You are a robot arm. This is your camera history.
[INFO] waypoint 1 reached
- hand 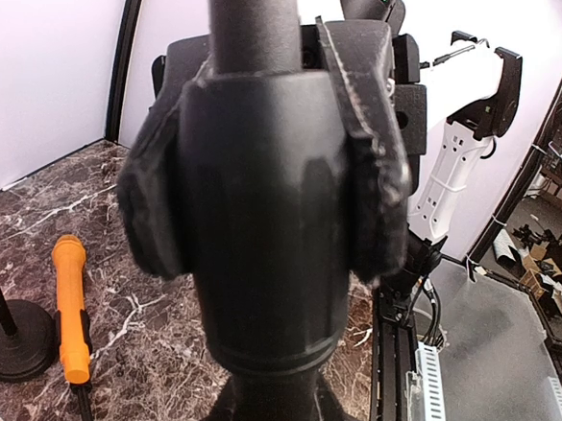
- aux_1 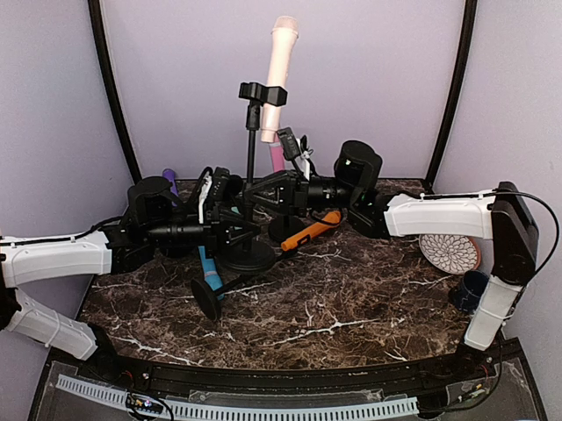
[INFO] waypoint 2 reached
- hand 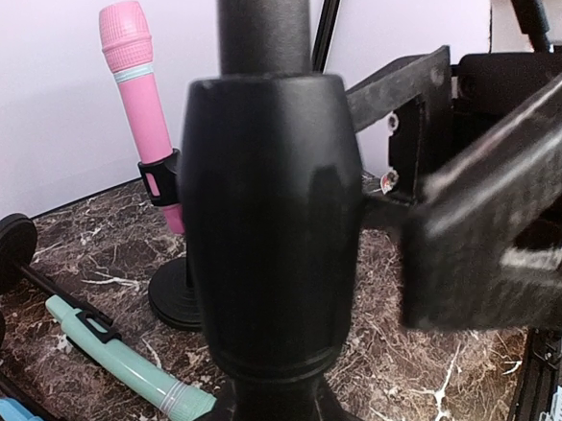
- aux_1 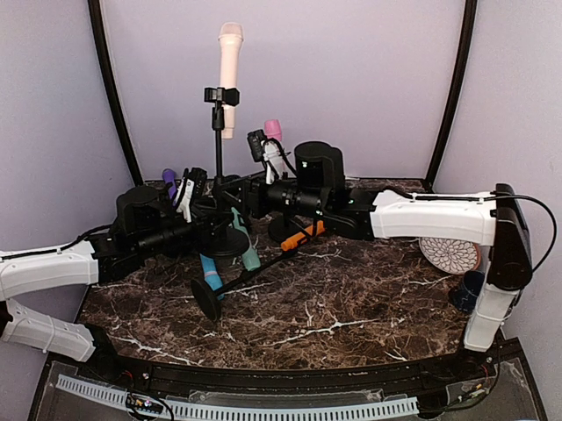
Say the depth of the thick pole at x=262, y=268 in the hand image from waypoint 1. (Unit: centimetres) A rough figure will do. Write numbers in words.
Four centimetres
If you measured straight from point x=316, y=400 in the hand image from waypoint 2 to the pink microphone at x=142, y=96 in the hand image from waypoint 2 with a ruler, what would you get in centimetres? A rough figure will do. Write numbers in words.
Twenty-seven centimetres
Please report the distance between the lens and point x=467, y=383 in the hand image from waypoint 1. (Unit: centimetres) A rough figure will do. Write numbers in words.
Forty-four centimetres
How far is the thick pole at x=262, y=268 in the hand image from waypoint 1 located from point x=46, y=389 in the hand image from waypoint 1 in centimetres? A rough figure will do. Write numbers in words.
Thirty-seven centimetres
